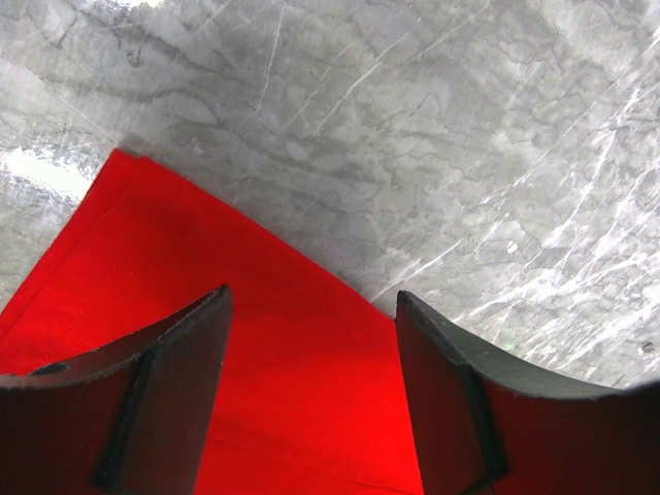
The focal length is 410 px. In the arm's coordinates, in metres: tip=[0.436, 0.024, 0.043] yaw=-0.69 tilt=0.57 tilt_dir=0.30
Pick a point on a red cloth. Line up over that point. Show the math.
Red cloth: at (310, 415)
Where the gripper would land: (301, 278)
Error right in the picture: about 0.005 m
Error up in the picture: about -0.081 m
Picture right, in the arm's axes = (cos(yaw), sin(yaw)) = (cos(-0.69), sin(-0.69)) = (0.771, -0.637)
Picture up, in the arm's axes = (-sin(yaw), cos(yaw)) = (0.637, 0.771)
Move = error right * picture right + error up * picture up = 0.005 * (0.771, -0.637) + (-0.081) * (0.637, 0.771) = (-0.048, -0.066) m
Goal = tip + move = (0.436, 0.024) + (-0.048, -0.066) = (0.388, -0.042) m
Length of the move = sqrt((-0.048)^2 + (-0.066)^2) = 0.082 m
Lined up before the move (within 0.02 m)? 0.082 >= 0.02, so no
